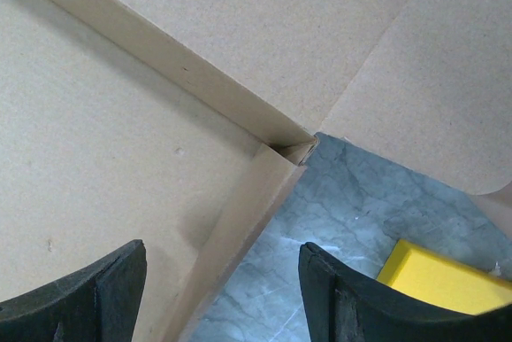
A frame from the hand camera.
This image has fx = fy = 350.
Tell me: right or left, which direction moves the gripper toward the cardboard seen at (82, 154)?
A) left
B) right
A) left

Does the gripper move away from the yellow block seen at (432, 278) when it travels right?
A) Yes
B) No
B) No

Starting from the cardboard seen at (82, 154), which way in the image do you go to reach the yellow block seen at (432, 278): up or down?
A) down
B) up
A) down

